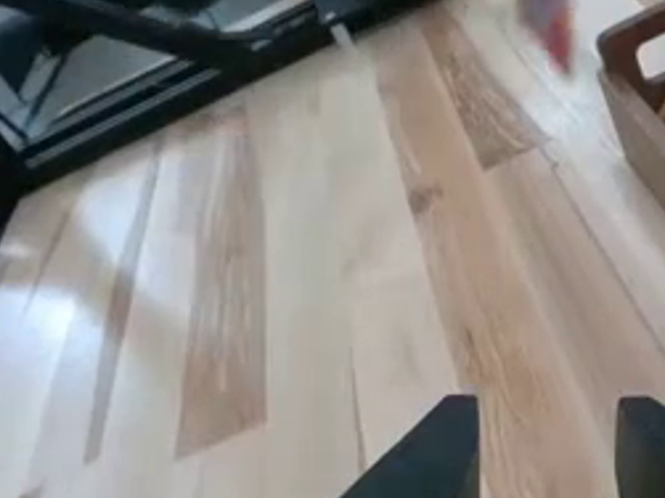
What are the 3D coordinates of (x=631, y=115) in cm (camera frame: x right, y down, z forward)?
(12.6, -5.6, 34.9)

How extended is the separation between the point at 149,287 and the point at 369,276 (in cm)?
16.3

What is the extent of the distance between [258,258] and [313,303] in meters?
0.074

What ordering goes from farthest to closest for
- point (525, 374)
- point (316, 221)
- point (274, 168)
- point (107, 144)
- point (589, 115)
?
1. point (107, 144)
2. point (274, 168)
3. point (316, 221)
4. point (589, 115)
5. point (525, 374)

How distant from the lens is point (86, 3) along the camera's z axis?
696 millimetres

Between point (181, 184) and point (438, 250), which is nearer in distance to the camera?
point (438, 250)

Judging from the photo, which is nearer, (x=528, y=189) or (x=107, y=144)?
(x=528, y=189)

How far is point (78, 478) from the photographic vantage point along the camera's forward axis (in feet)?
1.373

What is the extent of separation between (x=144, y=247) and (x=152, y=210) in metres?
0.047

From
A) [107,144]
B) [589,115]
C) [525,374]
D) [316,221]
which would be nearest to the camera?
[525,374]

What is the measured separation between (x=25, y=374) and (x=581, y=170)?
33.4cm

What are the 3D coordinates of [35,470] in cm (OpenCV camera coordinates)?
(-14.2, 10.8, 44.1)

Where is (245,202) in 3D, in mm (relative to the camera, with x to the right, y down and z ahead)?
(-53, -29, 564)

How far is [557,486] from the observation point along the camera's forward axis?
0.917 feet

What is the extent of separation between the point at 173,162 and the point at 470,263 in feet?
1.103

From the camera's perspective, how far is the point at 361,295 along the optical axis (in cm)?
42.1

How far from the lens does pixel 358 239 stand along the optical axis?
1.522 ft

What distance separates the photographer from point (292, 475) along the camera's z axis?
34.9cm

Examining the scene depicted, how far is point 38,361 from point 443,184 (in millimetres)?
258

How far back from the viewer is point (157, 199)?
0.632m

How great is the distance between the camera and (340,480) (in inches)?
13.12

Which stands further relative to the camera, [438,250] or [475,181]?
[475,181]

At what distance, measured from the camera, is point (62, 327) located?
548mm
